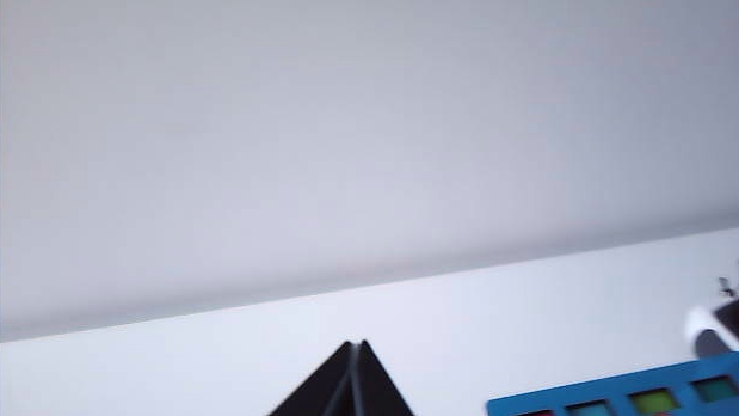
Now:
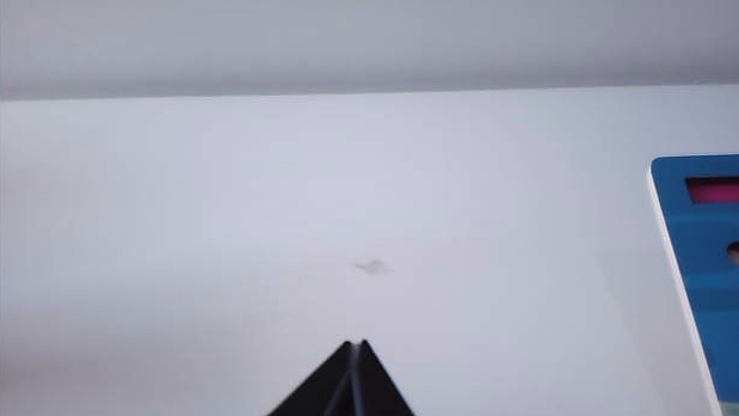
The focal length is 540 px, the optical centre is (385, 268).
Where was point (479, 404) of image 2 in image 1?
out of view
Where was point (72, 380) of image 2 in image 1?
out of view
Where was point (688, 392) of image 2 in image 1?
out of view
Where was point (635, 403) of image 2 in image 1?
out of view
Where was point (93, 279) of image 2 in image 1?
out of view
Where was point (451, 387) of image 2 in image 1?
out of view
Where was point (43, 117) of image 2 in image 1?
out of view
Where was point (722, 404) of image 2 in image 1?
out of view
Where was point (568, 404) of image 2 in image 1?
out of view
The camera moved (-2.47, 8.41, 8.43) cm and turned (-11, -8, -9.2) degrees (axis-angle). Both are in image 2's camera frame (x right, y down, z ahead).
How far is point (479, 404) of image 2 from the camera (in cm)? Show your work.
Same point in image 1: out of view, so can't triangulate
Depth by eye ≈ 27.8 cm
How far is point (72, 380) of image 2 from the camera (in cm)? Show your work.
Same point in image 1: out of view, so can't triangulate
Depth by eye ≈ 29.6 cm
